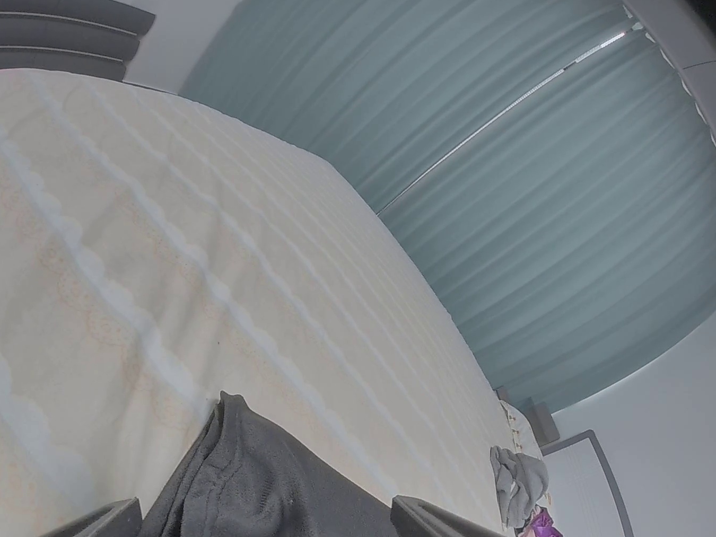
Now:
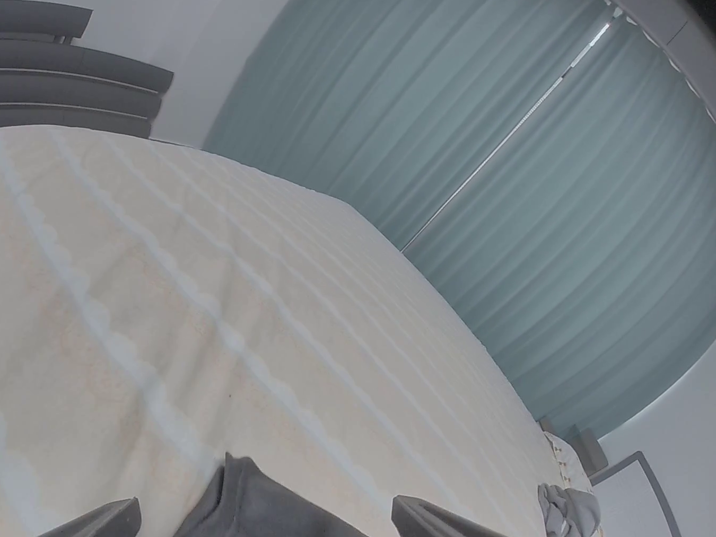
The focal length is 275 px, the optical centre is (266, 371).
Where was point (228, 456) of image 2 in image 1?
[224, 394]
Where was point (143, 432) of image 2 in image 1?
[143, 374]
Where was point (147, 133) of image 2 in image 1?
[123, 76]
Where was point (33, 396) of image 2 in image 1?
[36, 342]
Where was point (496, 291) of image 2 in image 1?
[466, 263]
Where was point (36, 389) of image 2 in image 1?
[38, 335]
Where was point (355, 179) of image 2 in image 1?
[337, 137]
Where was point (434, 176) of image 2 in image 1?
[418, 143]
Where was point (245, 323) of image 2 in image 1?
[230, 275]
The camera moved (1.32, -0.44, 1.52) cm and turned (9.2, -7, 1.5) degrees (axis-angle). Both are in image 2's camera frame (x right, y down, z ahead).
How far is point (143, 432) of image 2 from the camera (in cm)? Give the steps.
In image 1: (143, 374)
Lens distortion: too large to triangulate
Depth by eye ≈ 12.6 cm
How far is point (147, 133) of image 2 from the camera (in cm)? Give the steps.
In image 1: (123, 76)
Lens distortion: too large to triangulate
Depth by eye ≈ 152.5 cm
